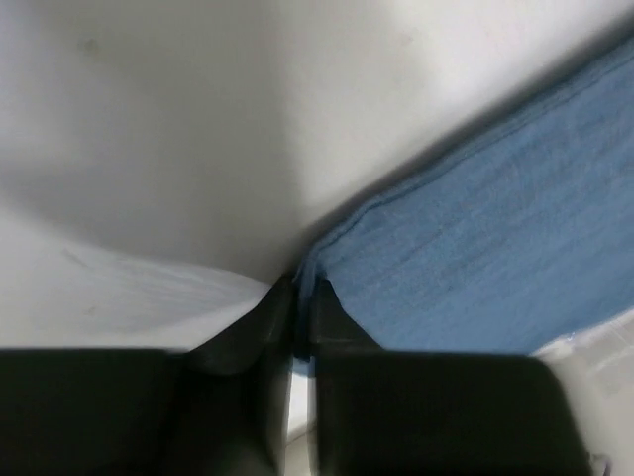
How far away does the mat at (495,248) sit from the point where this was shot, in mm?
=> 176
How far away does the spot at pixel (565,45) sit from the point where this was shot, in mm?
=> 105
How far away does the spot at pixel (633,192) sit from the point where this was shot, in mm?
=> 183
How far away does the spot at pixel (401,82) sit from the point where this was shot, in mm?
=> 95
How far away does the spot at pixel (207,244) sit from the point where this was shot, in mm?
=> 113
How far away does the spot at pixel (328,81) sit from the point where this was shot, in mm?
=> 87
